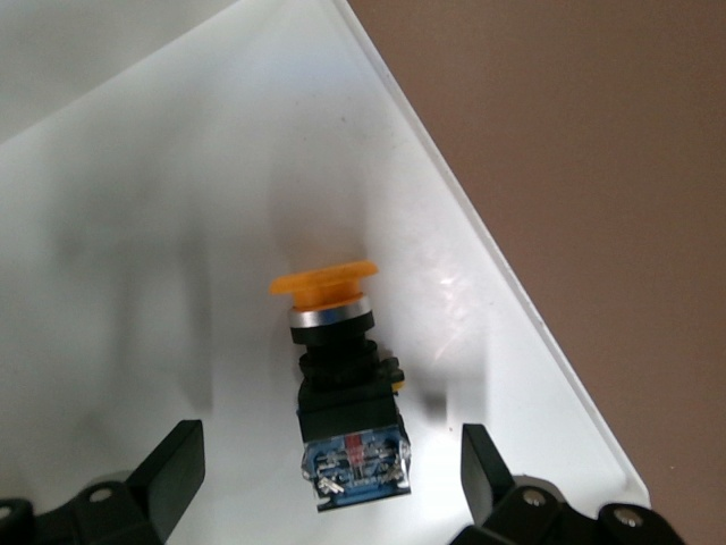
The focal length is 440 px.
Question: The point at (649, 487) is how far from the camera?
Answer: 376 millimetres

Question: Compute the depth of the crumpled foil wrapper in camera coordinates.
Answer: I don't see the crumpled foil wrapper anywhere in the frame.

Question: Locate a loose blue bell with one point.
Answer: I'd need a view that shows the loose blue bell, and this one doesn't.

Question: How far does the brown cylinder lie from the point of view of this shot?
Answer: This photo doesn't show any brown cylinder.

Question: Depth to the button, please.
Answer: 150 millimetres

